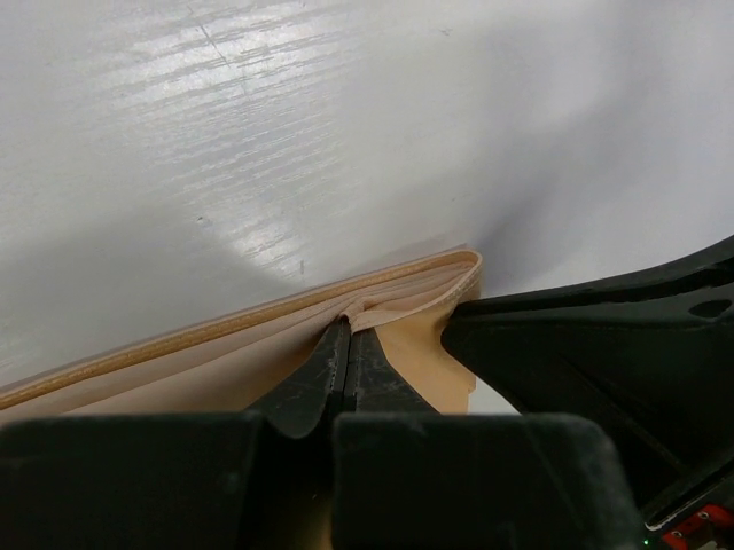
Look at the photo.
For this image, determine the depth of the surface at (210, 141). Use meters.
0.112 m
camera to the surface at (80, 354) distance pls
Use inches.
4.3 in
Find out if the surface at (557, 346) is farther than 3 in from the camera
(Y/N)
Y
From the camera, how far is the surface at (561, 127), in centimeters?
19.3 cm
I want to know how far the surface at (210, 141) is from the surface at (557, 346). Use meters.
0.114 m
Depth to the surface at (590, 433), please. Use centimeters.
3.3 cm
